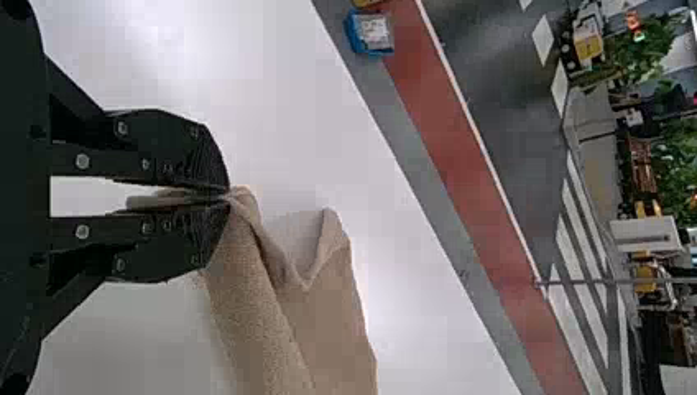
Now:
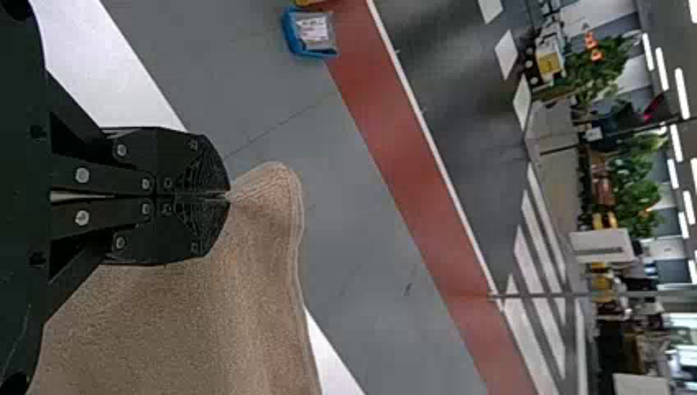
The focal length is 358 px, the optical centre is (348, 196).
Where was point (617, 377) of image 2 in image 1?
[662, 369]
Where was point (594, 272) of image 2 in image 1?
[636, 261]
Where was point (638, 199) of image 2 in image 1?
[685, 186]
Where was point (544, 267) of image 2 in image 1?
[585, 255]
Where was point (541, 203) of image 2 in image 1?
[581, 191]
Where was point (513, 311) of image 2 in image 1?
[557, 298]
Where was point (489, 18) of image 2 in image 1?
[525, 4]
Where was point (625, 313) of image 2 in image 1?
[671, 304]
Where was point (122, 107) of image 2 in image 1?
[352, 122]
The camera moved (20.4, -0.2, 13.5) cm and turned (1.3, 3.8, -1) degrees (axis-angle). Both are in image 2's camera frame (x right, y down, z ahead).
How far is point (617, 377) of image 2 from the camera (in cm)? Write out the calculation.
Same point in image 1: (662, 369)
Lens distortion: small
Corrected for the turn = (662, 369) rotated by (-1.3, -3.8, 1) degrees = (622, 375)
Shift in x = 622 - 617 = 5 px, too small to triangulate
Depth ≈ 654.8 cm
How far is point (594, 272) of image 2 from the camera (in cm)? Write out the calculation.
Same point in image 1: (636, 261)
Lens distortion: small
Corrected for the turn = (636, 261) rotated by (-1.3, -3.8, 1) degrees = (599, 271)
Shift in x = 599 - 594 = 5 px, too small to triangulate
Depth ≈ 729.3 cm
